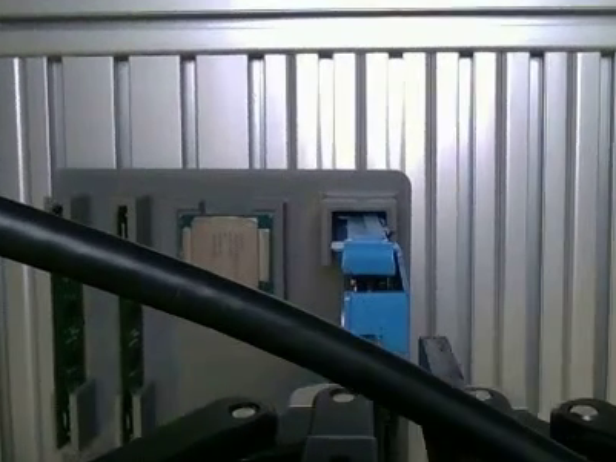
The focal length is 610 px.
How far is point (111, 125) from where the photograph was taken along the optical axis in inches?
14.06

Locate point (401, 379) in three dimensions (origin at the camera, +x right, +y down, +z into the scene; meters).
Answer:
(0.013, 0.020, 0.081)

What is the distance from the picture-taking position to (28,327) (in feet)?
1.237

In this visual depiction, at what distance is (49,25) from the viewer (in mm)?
356

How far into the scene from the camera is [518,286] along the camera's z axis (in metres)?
0.345

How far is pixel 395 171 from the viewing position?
1.119 ft

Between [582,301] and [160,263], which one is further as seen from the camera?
[582,301]

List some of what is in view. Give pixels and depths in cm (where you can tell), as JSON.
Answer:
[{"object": "square silver chip", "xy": [226, 250], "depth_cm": 34.0}, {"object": "black cable", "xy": [168, 290]}, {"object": "disk", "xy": [375, 287], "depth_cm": 19.2}]

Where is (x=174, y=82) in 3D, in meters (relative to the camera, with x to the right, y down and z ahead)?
(-0.077, -0.086, 0.352)

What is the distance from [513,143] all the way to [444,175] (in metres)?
0.044

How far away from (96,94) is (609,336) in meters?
0.331

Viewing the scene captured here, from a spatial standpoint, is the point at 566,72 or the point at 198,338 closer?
the point at 566,72

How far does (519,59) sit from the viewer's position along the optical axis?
1.090 ft

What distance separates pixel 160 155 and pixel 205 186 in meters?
0.033

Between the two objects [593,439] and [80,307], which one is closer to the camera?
[593,439]

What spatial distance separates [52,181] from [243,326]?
0.322 metres

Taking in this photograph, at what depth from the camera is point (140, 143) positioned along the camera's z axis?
14.05 inches

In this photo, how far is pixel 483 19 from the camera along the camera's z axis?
33.2 centimetres
